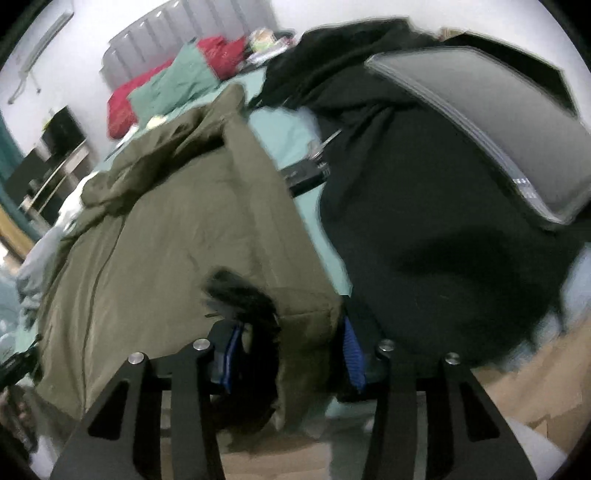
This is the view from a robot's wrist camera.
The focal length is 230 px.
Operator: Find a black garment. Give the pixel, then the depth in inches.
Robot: (424, 221), 4.3 inches
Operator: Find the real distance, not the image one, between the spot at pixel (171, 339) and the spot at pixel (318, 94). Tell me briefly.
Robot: distance from the spot at pixel (171, 339) to the spot at pixel (318, 94) is roughly 13.1 inches
